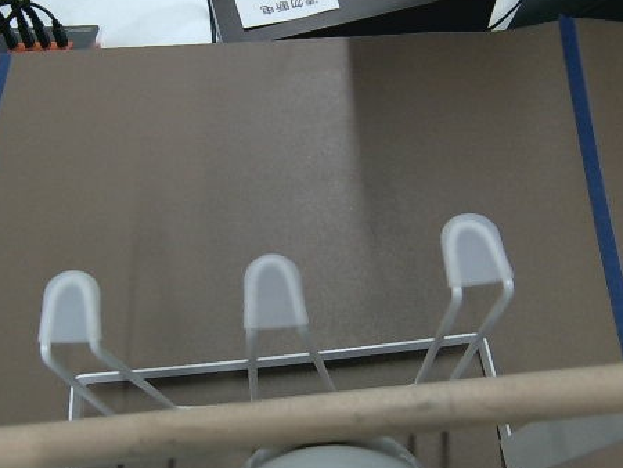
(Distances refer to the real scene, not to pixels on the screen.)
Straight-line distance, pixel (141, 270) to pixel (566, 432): 10 inches.
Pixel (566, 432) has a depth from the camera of 10 inches.
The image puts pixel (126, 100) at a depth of 17 inches.
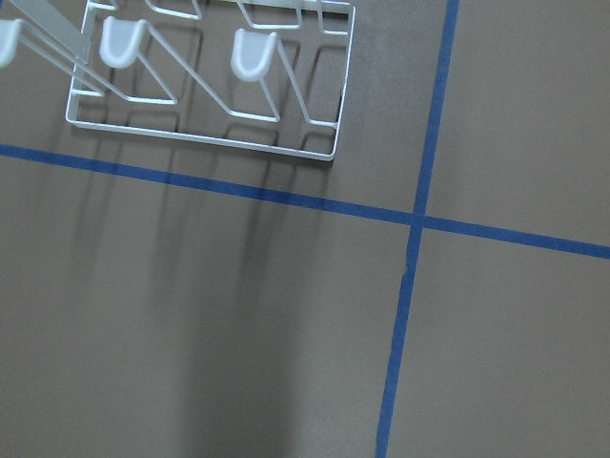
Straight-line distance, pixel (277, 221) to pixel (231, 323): 4 inches.
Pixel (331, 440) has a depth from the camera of 14 inches.
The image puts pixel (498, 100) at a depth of 14 inches.
